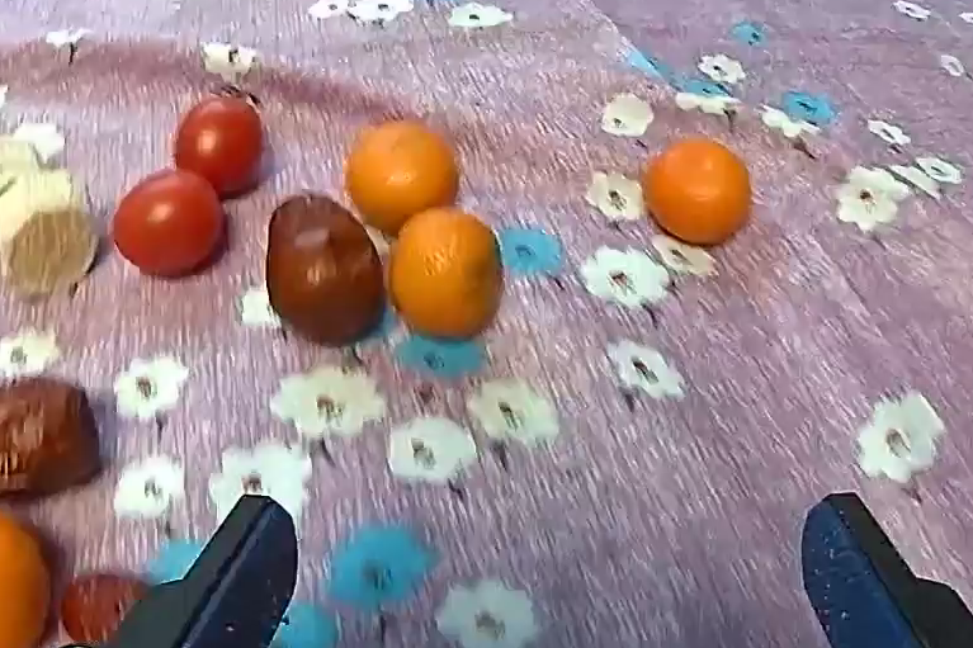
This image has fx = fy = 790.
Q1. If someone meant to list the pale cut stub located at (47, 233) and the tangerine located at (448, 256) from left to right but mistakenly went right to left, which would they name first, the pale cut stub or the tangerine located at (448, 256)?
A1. the tangerine

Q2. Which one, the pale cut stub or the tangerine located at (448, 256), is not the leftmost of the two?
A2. the tangerine

